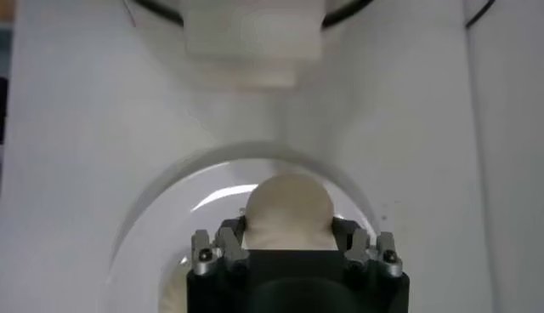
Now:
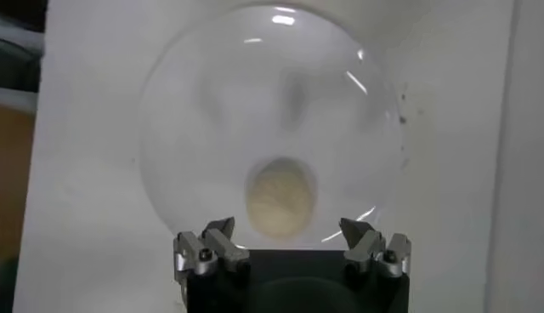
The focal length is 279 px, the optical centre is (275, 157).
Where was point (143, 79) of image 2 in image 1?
[111, 248]
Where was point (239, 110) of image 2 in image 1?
hidden
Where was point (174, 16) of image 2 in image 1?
[138, 180]
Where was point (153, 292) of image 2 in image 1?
out of view
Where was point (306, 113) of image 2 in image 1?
hidden
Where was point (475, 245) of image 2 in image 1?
out of view
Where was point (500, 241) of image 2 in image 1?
out of view
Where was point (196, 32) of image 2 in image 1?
[160, 201]
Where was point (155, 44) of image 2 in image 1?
[121, 211]
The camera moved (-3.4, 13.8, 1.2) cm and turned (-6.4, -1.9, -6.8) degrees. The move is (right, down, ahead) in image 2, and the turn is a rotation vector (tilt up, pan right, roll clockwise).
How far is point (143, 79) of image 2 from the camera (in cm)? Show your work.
In image 1: (111, 248)
Lens distortion: small
Without the rotation = (111, 248) rotated by (6.4, 1.9, 6.8) degrees = (120, 195)
Disparity in y = 195 - 79 = 116 px
Pixels from centre = 195 - 157 = 38 px
Depth = (focal length * move down - pixels from centre * move ahead) / disparity = (279 * 13.8 - 38 * 1.2) / 116 = (3850.2 - 45.6) / 116 = 3804.6 / 116 = 32.8 cm
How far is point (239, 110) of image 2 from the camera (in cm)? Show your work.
In image 1: hidden, so can't triangulate
Depth: about 33.6 cm
